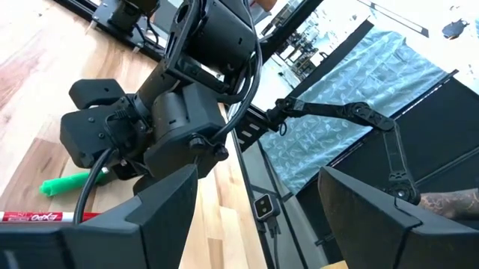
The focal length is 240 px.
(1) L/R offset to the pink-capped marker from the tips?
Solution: Left: 9.3 inches.
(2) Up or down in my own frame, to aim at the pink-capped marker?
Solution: Down.
